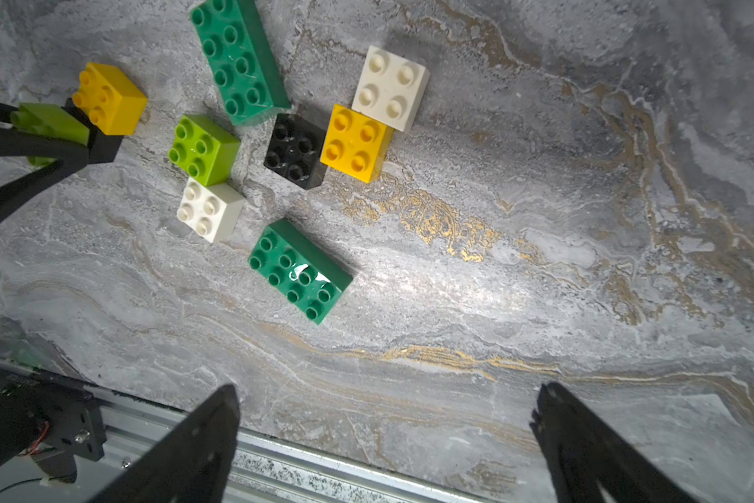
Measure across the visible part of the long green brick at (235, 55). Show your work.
True size ≈ 3.7 cm
Opposite edges: (210, 65), (268, 43)
Size in the image = √((268 − 210)² + (65 − 43)²) = 62 px
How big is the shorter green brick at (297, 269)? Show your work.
True size ≈ 6.2 cm
Opposite edges: (260, 236), (335, 302)
Size in the image = √((335 − 260)² + (302 − 236)²) = 100 px
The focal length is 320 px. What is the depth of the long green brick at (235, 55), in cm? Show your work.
Distance from the camera = focal length × true size / size in the image = 320 × 3.7 / 62 = 19.1 cm
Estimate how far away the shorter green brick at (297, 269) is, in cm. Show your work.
Distance from the camera = focal length × true size / size in the image = 320 × 6.2 / 100 = 19.8 cm
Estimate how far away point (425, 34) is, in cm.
17.5
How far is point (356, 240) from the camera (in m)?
0.21
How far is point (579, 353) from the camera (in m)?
0.19
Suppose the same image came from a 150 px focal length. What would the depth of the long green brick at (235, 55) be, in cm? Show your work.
Distance from the camera = focal length × true size / size in the image = 150 × 3.7 / 62 = 9.0 cm
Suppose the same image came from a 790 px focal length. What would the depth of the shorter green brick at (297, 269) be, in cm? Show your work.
Distance from the camera = focal length × true size / size in the image = 790 × 6.2 / 100 = 49.0 cm
